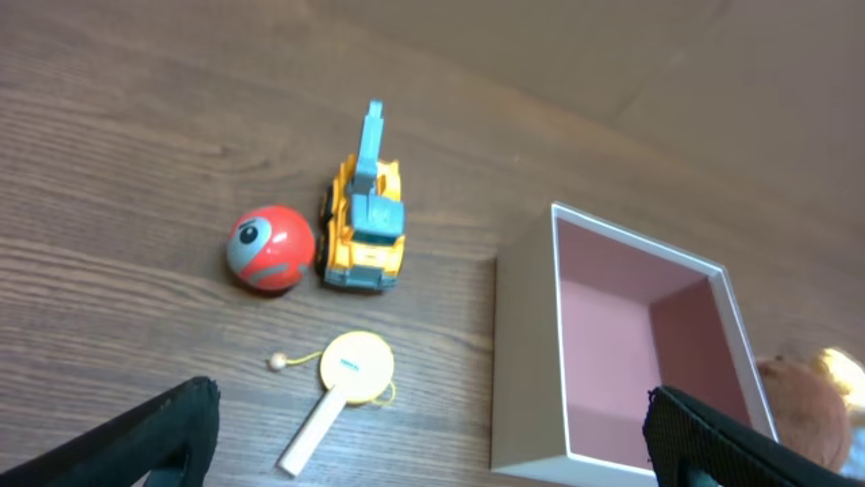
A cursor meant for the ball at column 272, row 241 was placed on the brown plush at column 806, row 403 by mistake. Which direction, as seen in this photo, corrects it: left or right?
left
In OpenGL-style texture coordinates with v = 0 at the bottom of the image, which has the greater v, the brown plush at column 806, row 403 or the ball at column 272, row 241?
the ball
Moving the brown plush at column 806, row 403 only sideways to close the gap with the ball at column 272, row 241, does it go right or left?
left
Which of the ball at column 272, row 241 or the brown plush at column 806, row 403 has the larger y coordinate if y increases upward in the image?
the ball
